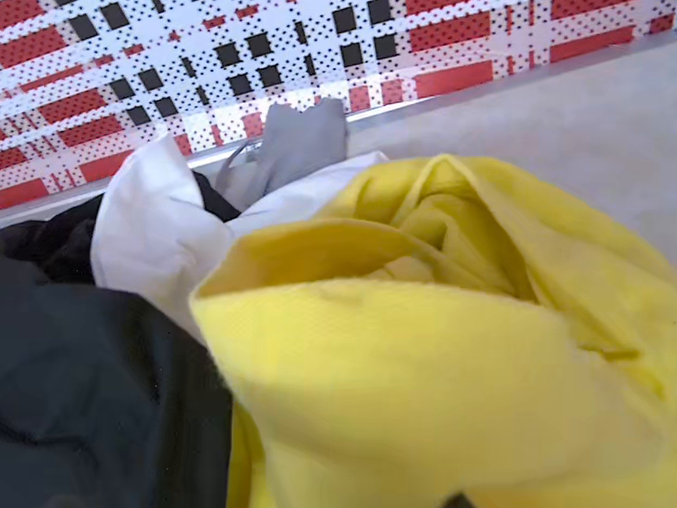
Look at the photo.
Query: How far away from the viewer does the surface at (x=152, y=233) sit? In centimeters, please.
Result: 29.6
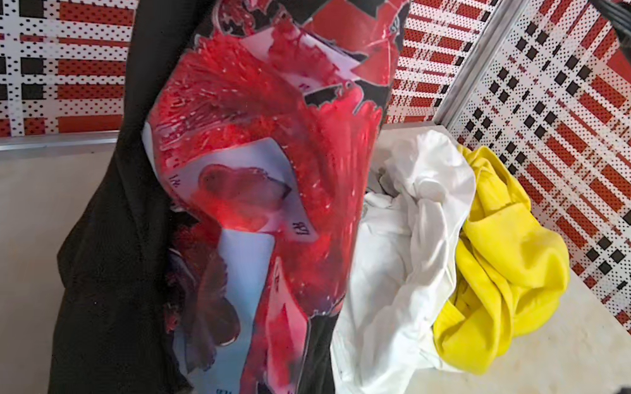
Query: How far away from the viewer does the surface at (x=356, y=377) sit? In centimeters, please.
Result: 45.4
